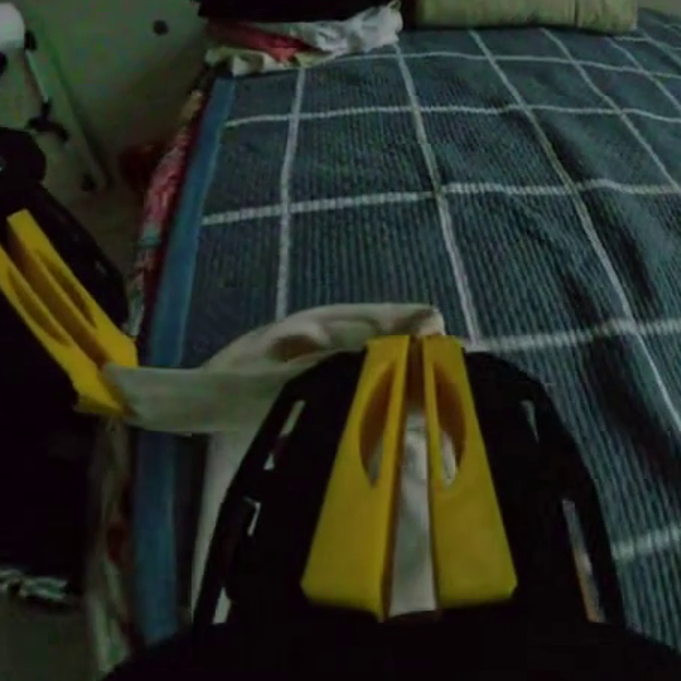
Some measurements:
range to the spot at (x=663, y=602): 23 cm
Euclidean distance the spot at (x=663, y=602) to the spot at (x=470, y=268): 36 cm
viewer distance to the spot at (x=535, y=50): 66 cm
